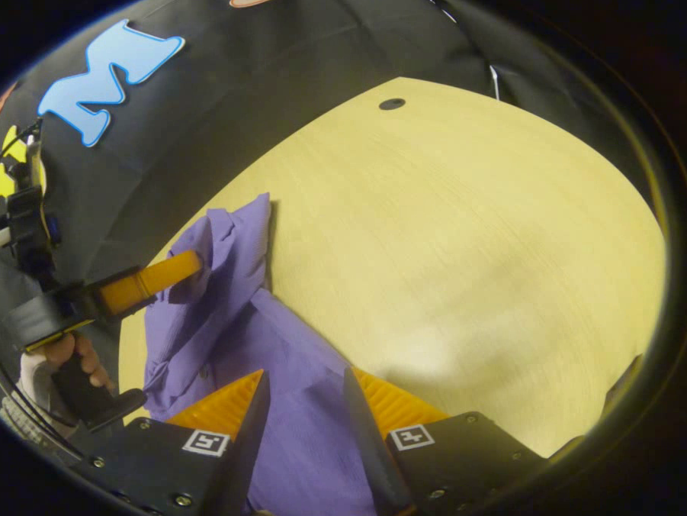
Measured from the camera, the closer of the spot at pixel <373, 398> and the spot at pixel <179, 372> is the spot at pixel <373, 398>.
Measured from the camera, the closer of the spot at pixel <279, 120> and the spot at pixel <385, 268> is the spot at pixel <385, 268>.
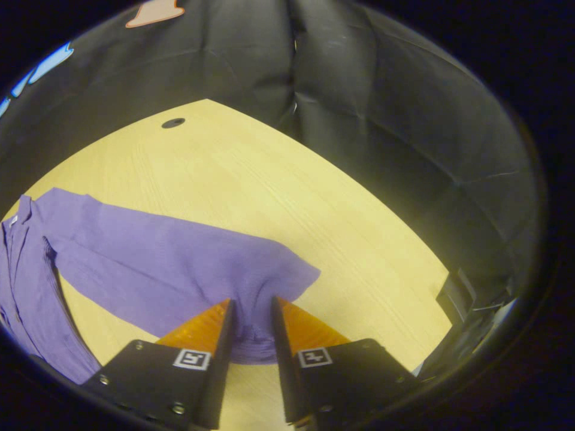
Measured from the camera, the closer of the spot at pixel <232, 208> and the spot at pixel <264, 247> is the spot at pixel <264, 247>.
